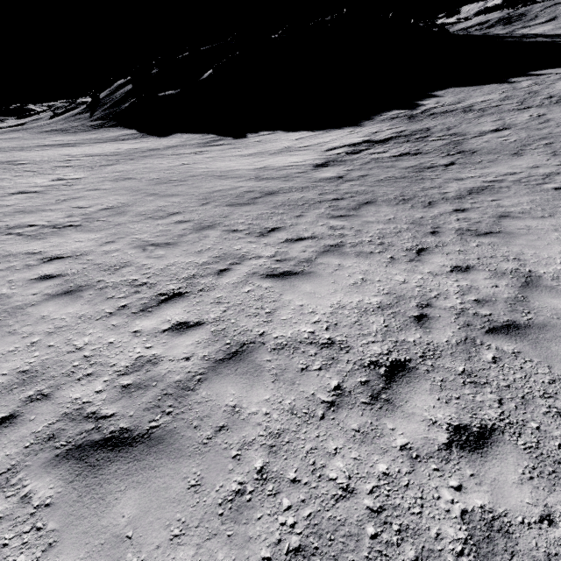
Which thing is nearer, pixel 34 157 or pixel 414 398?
pixel 414 398

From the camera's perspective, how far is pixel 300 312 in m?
4.96

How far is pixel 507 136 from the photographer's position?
17328 millimetres

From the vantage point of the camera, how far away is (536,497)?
261cm

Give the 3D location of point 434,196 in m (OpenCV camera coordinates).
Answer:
(5.77, -3.14, 10.52)

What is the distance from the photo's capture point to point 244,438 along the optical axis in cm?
308

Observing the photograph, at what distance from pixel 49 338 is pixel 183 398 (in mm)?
2733

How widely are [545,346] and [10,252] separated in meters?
12.1

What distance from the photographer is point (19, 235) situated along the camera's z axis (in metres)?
8.99

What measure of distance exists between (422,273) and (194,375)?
16.5 feet

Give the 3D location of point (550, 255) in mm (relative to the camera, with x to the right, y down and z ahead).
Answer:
(6242, -579, 6496)

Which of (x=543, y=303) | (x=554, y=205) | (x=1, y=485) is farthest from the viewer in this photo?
(x=554, y=205)

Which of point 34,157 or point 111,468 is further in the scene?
point 34,157

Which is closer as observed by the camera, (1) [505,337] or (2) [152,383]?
(2) [152,383]

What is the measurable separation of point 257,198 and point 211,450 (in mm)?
10051

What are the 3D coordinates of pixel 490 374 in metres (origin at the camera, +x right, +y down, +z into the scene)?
(2.83, 1.27, 3.78)

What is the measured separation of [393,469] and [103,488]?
2.83m

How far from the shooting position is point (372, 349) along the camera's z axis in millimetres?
4180

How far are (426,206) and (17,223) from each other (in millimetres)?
14453

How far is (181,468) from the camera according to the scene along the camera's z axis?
9.29ft

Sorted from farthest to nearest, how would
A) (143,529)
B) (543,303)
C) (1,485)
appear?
(543,303) → (1,485) → (143,529)

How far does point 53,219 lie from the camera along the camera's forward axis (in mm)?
10266

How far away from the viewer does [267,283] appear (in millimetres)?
5871
